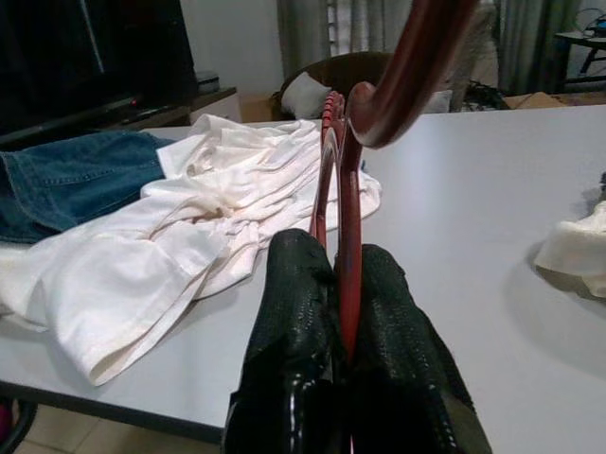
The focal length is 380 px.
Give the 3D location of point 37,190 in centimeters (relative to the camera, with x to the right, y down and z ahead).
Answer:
(-30.8, -4.1, 44.9)

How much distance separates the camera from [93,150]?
541 millimetres

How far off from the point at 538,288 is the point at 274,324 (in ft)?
0.883

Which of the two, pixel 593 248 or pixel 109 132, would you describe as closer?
pixel 593 248

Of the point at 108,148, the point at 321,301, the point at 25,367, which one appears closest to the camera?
the point at 321,301

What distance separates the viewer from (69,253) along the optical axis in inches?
11.35

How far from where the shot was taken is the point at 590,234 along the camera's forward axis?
0.803ft

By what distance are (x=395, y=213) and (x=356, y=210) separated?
33.1cm

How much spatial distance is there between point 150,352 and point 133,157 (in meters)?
0.384

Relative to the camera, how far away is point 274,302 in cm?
6.7

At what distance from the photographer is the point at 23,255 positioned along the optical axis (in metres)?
0.306

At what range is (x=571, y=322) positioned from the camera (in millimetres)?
239

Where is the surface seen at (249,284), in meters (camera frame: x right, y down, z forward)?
(-0.042, 0.048, 0.312)

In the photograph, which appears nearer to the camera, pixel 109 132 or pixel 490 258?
pixel 490 258

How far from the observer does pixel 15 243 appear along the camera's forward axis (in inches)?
16.96

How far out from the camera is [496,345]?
230mm

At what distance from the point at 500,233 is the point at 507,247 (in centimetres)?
2.3

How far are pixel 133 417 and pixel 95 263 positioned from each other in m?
0.113

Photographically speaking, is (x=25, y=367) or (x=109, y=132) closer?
(x=25, y=367)

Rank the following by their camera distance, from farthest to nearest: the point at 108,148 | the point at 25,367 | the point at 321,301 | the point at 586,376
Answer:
the point at 108,148, the point at 25,367, the point at 586,376, the point at 321,301

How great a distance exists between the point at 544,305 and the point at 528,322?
2.2cm

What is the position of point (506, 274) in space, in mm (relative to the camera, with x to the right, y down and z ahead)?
(154, 37, 286)

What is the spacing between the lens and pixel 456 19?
0.146ft
